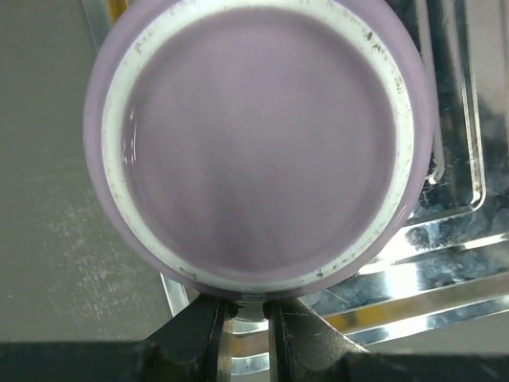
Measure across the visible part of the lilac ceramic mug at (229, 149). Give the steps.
True span: about 7.8 cm
Endpoints: (85, 149), (430, 149)
Apparent span = 430 - 85 = 345 px
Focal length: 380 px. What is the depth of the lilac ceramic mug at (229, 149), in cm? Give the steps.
Distance from the camera = focal length * true span / apparent span = 380 * 7.8 / 345 = 8.6 cm
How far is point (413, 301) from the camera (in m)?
0.23
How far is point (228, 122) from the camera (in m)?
0.08
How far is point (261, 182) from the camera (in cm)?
8.7
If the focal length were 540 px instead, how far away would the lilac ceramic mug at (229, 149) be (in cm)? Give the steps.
Distance from the camera = focal length * true span / apparent span = 540 * 7.8 / 345 = 12.2 cm
